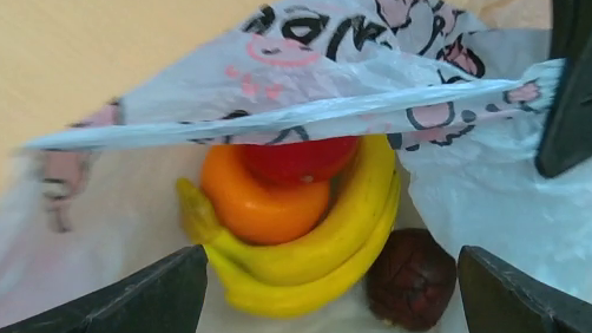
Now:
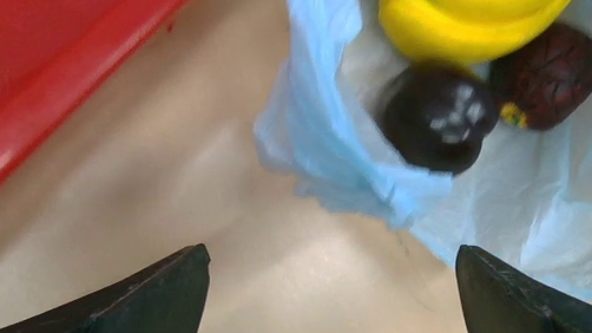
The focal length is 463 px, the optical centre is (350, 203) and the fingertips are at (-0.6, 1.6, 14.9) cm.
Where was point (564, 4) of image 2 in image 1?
[388, 226]
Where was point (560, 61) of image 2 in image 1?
[404, 273]
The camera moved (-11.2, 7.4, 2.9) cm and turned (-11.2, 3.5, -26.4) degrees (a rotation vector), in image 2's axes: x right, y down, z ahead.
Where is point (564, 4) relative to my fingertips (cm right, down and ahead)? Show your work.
In image 1: (388, 226)
Lens distortion: small
With the camera's turn undone = (388, 226) rotated by (11.2, -3.5, 26.4) degrees = (367, 146)
Shift in x = 367 − 564 = -197 px
Pixels from centre = 367 − 350 = 17 px
Depth = (focal length × move right − pixels from centre × move ahead) ÷ shift = (463 × (-11.2) − 17 × 2.9) ÷ (-197) = (-5185.6 − 49.3) ÷ (-197) = -5234.9 ÷ (-197) = 26.6 cm
Right of the camera ≈ 12.5 cm
Down from the camera ≈ -11.6 cm
Offset = (right, down, depth) − fingertips = (12.5, -11.6, 26.6) − (-0.6, 1.6, 14.9) = (13.1, -13.2, 11.7) cm
Between the fingers? no
